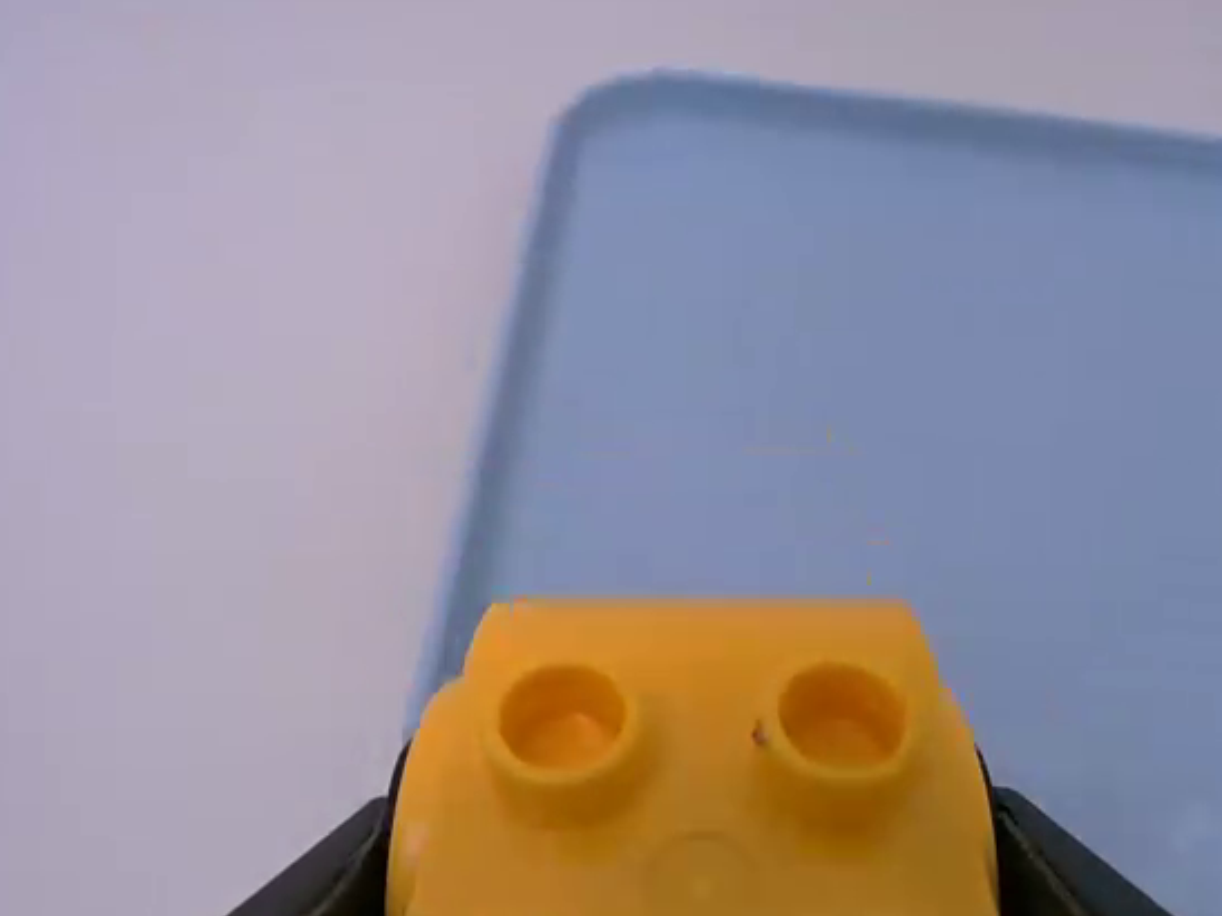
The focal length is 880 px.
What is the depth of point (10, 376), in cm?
19.1
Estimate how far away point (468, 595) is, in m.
0.171
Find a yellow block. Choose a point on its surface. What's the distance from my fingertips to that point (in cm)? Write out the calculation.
Where the fingertips would meet: pixel (697, 845), depth ≈ 9.5 cm
Yellow block: pixel (700, 816), depth ≈ 7.3 cm
Forward = object depth - fingertip depth = 7.3 - 9.5 = -2.2 cm
Right of the fingertips ≈ 0.0 cm
Down from the fingertips ≈ -1.0 cm
Total distance = √(forward² + right² + down²) = √((-2.2)² + 0.0² + (-1.0)²) = 2.4 cm
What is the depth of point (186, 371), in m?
0.197
